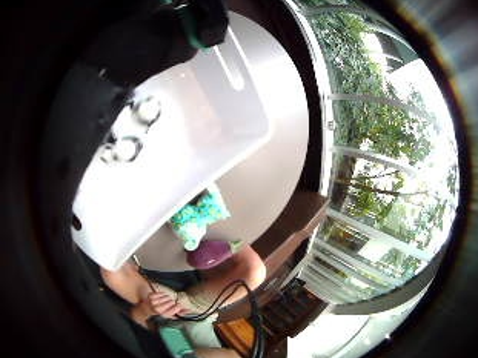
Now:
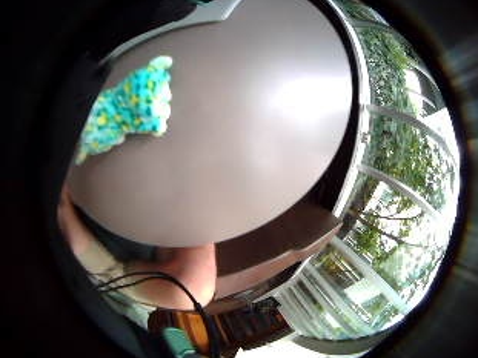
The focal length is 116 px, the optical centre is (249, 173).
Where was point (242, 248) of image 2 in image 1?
[259, 242]
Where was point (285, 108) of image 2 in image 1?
[267, 170]
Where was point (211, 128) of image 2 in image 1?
[238, 198]
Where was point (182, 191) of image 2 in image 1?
[231, 228]
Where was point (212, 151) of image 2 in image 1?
[241, 206]
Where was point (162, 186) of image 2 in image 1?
[222, 230]
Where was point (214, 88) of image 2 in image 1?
[235, 182]
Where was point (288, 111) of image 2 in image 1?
[269, 170]
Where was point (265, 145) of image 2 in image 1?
[262, 191]
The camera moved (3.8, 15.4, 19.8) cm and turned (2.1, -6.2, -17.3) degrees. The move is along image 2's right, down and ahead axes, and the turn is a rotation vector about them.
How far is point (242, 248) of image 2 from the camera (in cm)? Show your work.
In image 1: (259, 242)
Lens distortion: too large to triangulate
Depth ≈ 64.6 cm
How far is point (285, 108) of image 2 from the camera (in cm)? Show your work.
In image 1: (267, 170)
Lens distortion: too large to triangulate
Depth ≈ 19.7 cm
